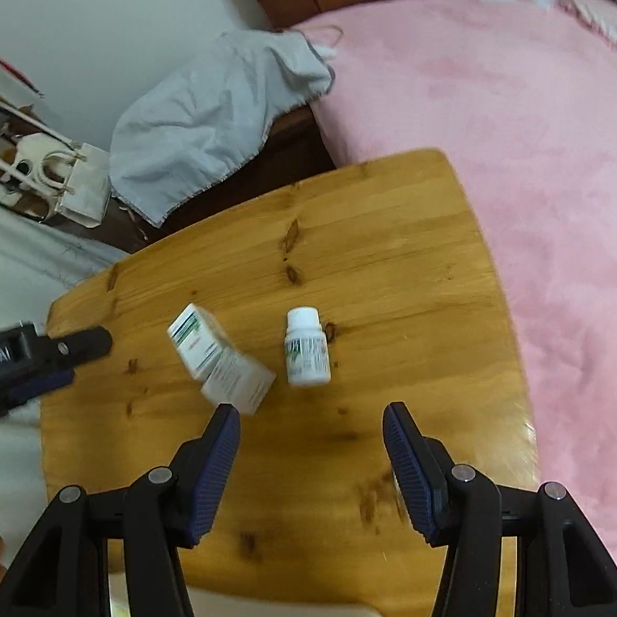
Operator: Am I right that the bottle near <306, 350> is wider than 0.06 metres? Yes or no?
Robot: No
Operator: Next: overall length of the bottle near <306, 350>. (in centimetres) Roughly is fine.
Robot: Approximately 6 centimetres
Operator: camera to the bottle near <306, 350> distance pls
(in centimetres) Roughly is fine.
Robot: Approximately 23 centimetres
